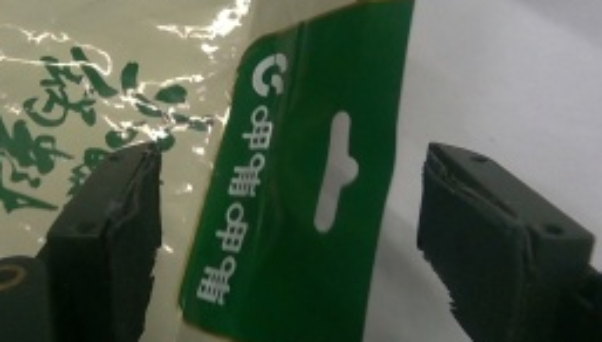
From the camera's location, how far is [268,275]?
0.348ft

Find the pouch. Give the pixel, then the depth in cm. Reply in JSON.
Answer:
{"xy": [104, 57], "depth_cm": 13.2}

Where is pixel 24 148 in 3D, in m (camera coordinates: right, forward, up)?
(-0.071, 0.123, 0.006)

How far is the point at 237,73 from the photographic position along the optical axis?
0.133 metres

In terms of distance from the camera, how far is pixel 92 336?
0.067 metres

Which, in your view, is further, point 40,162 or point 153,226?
point 40,162

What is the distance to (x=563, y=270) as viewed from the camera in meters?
0.071

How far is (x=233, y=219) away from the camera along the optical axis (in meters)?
0.119

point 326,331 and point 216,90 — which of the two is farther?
point 216,90

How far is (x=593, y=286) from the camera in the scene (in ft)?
0.234

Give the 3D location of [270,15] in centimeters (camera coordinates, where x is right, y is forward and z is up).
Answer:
(-0.8, 13.3, 4.1)

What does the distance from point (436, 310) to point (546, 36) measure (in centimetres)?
8.0

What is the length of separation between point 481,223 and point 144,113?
0.087 m

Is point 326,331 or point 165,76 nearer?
point 326,331

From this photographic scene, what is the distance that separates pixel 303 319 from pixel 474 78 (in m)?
0.082

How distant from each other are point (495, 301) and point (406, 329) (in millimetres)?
46

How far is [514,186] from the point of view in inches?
3.28

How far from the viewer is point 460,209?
85 mm
